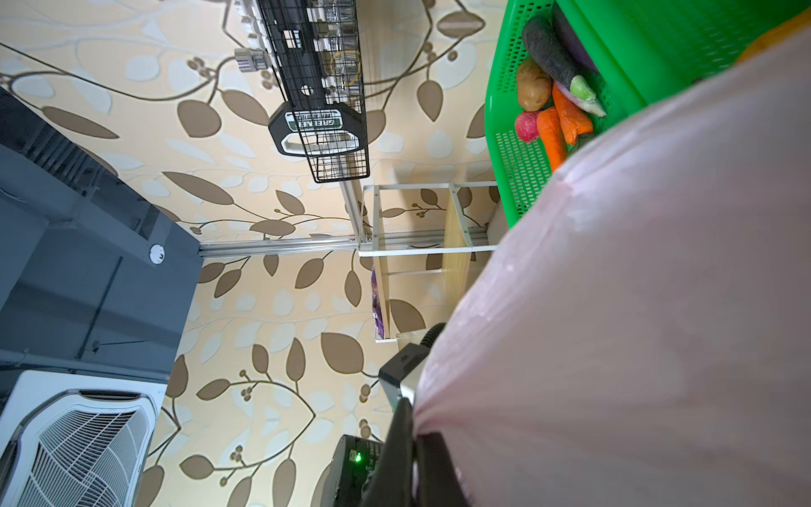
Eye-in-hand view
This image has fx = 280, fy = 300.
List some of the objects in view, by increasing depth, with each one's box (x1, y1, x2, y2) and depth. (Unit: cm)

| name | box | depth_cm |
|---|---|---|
| green plastic basket | [485, 0, 811, 226] | 20.9 |
| black wire basket | [256, 0, 370, 183] | 30.9 |
| eggplant | [552, 2, 599, 72] | 36.8 |
| orange carrot | [552, 83, 593, 145] | 38.2 |
| eggplant | [522, 16, 596, 101] | 38.7 |
| brown potato | [516, 58, 552, 112] | 42.9 |
| orange carrot | [537, 107, 568, 172] | 44.3 |
| pink radish | [515, 111, 540, 143] | 48.7 |

